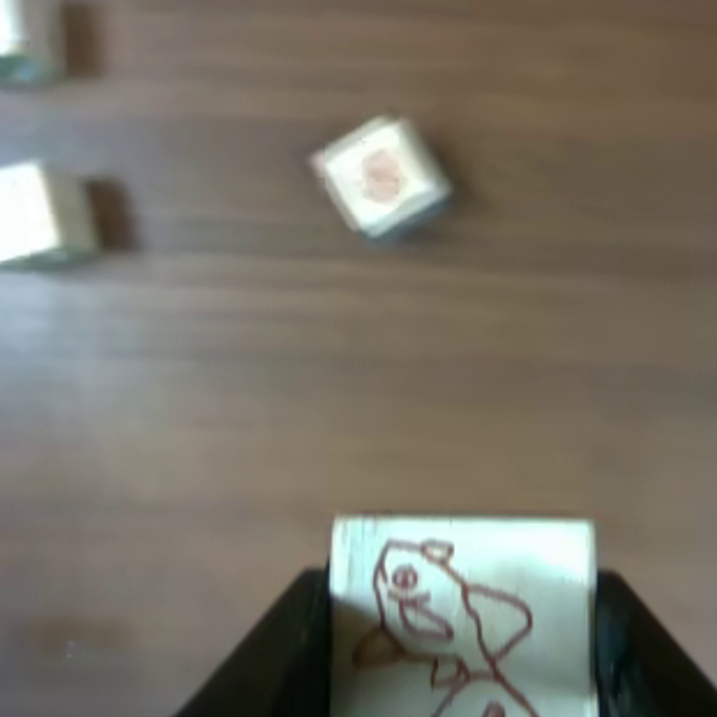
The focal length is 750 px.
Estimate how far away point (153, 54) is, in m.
0.275
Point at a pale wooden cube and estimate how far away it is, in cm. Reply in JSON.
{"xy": [24, 204], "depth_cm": 24.6}
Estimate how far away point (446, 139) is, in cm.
27.8
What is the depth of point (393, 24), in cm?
27.7
